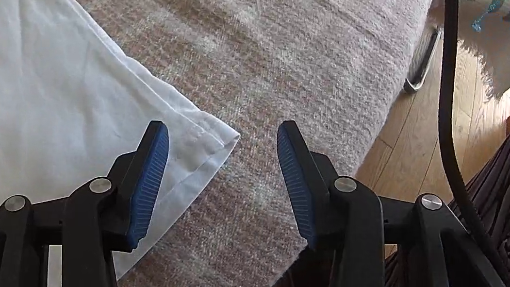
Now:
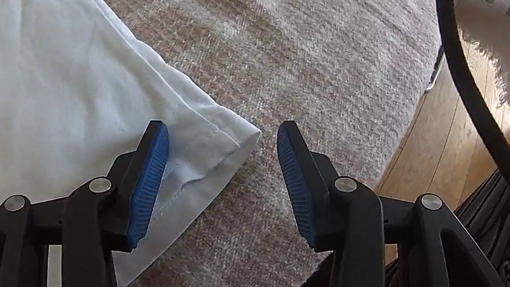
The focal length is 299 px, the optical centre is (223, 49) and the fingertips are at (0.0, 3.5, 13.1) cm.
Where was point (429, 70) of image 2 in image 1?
[403, 71]
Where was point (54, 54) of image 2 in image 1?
[53, 72]
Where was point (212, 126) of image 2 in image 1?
[198, 128]
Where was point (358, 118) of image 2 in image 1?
[331, 119]
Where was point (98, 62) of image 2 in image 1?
[93, 77]
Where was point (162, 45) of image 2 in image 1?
[149, 60]
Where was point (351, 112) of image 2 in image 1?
[324, 114]
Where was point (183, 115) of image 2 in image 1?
[172, 119]
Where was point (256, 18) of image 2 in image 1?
[234, 31]
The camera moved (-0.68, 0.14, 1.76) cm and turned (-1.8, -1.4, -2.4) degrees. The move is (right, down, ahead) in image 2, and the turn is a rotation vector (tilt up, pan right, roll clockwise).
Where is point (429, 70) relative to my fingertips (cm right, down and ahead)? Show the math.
Match in image 1: (403, 71)
Lens distortion: too large to triangulate
Depth ≈ 18.0 cm
Right of the camera ≈ 15.1 cm
Down from the camera ≈ 1.5 cm
Offset = (right, down, depth) − fingertips = (15.1, 1.5, 18.0) − (0.0, 3.5, 13.1) = (15.1, -2.0, 4.9) cm
Is that point where the fingertips would close? no
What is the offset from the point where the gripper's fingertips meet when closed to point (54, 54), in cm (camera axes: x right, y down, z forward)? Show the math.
Match in image 1: (53, 72)
Lens distortion: too large to triangulate
Depth ≈ 13.7 cm
Right of the camera ≈ -8.7 cm
Down from the camera ≈ 0.2 cm
Offset = (right, down, depth) − fingertips = (-8.7, 0.2, 13.7) − (0.0, 3.5, 13.1) = (-8.7, -3.3, 0.6) cm
Is that point where the fingertips would close? no
